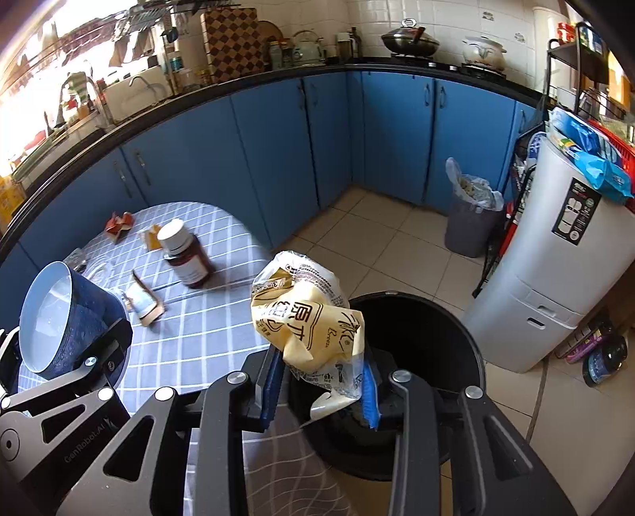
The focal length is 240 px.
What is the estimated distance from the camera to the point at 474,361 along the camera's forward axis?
226 millimetres

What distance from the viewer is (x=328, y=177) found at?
3.966ft

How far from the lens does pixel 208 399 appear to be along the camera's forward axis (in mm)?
63

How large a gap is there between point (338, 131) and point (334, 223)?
492 millimetres

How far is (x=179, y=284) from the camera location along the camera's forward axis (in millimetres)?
251

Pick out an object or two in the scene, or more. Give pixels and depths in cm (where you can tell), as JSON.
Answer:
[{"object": "white cap", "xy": [173, 233], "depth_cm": 20.1}, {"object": "blue cabinets", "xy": [277, 139], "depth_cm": 83.4}, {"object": "grey lined bin", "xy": [470, 214], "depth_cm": 85.1}, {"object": "crumpled yellow snack bag", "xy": [305, 317], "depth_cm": 8.7}, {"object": "black bin", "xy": [417, 337], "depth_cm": 32.3}, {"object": "white appliance", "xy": [556, 278]}]

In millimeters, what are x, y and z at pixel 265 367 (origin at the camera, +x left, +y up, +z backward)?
(19, -36, -83)

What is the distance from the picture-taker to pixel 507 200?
2.584 ft

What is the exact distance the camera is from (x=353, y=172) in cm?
138.1

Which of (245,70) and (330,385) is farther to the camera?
(245,70)

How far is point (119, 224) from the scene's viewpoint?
1.113 feet

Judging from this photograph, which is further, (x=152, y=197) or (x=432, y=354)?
(x=152, y=197)

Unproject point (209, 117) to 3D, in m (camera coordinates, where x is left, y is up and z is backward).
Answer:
(0.322, 0.457, -0.574)

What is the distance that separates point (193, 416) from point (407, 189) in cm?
137.2

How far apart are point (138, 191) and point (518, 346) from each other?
1214mm

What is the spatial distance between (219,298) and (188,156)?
22.61 inches

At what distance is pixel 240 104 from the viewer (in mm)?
633

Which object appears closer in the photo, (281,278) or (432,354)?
(281,278)
